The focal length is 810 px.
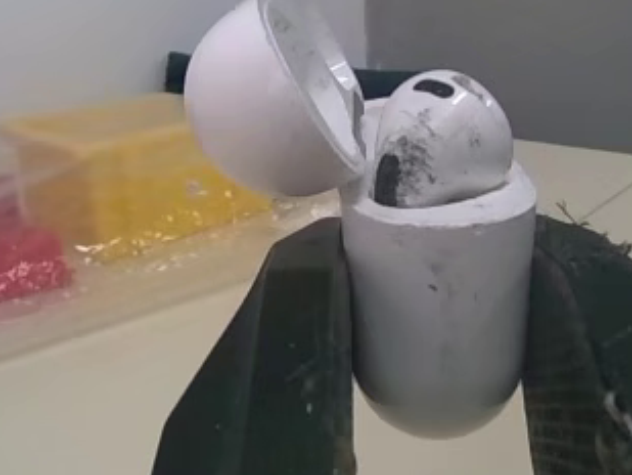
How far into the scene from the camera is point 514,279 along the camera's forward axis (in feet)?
0.259

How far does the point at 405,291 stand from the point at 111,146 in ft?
1.509

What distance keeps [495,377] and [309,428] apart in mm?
27

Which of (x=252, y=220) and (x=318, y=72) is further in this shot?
(x=252, y=220)

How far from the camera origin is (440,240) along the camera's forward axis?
0.074 m

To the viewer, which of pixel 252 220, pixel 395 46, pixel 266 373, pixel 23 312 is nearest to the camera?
pixel 266 373

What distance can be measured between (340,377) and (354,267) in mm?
17

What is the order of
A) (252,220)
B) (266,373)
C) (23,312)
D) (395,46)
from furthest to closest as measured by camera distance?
(395,46) → (252,220) → (23,312) → (266,373)

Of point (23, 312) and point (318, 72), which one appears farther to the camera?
point (23, 312)

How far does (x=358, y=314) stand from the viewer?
3.28 inches

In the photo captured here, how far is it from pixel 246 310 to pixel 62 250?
422 mm

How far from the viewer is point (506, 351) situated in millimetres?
82

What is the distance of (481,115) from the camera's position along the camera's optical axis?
78 millimetres

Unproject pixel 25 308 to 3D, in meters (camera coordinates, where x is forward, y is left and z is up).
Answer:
(0.418, 0.148, -0.035)

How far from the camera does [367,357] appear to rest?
8.4 cm

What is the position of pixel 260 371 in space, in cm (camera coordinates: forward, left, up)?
(6.9, 0.5, -1.1)

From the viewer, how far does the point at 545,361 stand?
0.257ft

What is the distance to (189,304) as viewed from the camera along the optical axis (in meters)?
0.416

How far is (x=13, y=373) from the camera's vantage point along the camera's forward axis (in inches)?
14.17

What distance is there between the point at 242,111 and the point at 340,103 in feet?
0.037

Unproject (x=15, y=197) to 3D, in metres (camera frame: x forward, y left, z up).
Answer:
(0.518, 0.191, 0.026)
